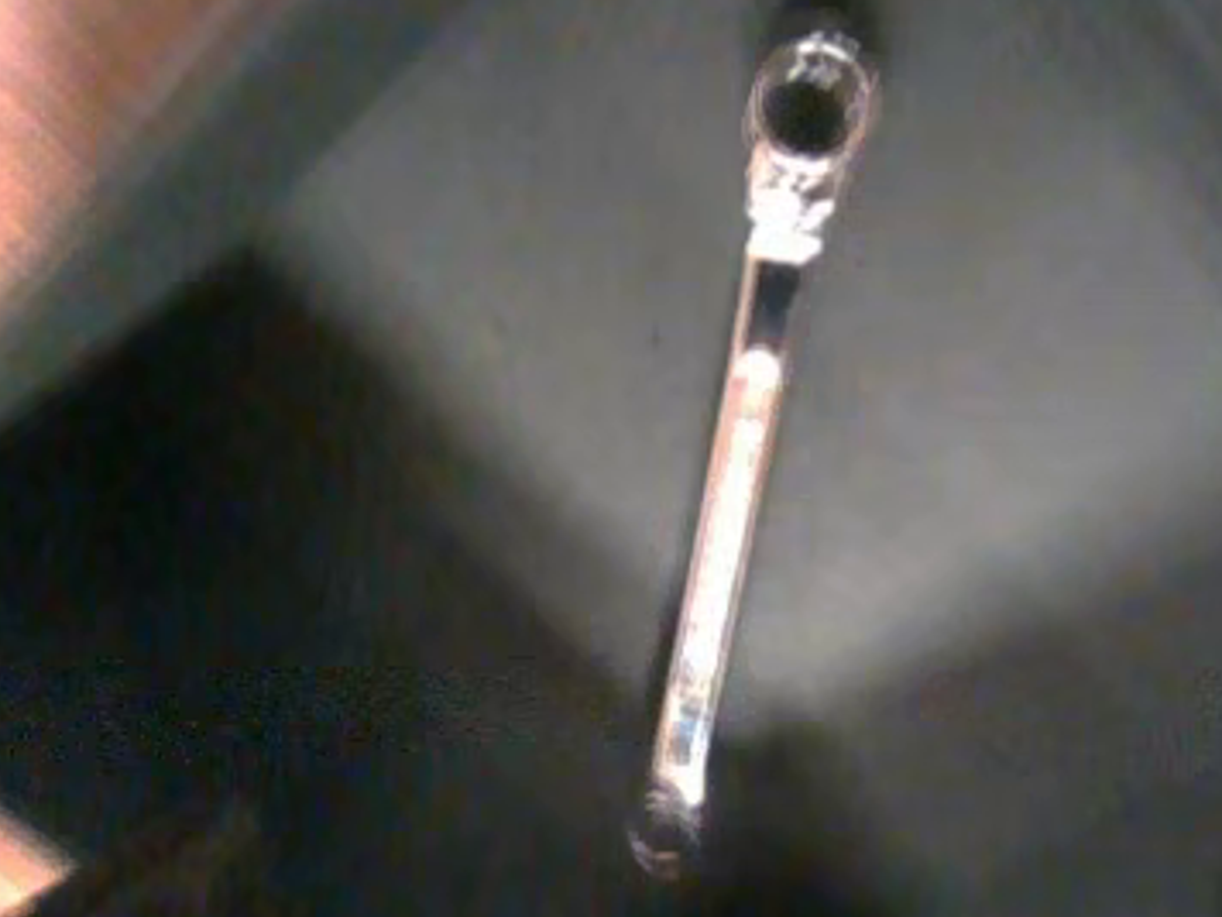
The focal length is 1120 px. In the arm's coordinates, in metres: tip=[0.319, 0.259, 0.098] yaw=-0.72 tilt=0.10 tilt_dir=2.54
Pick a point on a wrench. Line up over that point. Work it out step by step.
Wrench: at (811, 101)
Where the gripper would land: (811, 385)
Error right in the picture ≈ -0.001 m
Error up in the picture ≈ 0.048 m
Picture right, in the arm's axes = (cos(yaw), sin(yaw)) = (cos(-0.72), sin(-0.72)) = (0.752, -0.659)
Picture up, in the arm's axes = (-sin(yaw), cos(yaw)) = (0.659, 0.752)
Move = error right * picture right + error up * picture up = -0.001 * (0.752, -0.659) + 0.048 * (0.659, 0.752) = (0.031, 0.037) m
New position = tip + move = (0.319, 0.259) + (0.031, 0.037) = (0.350, 0.296) m
Distance to move = sqrt(0.031^2 + 0.037^2) = 0.048 m
Lined up already (within 0.02 m)? 0.048 >= 0.02, so no
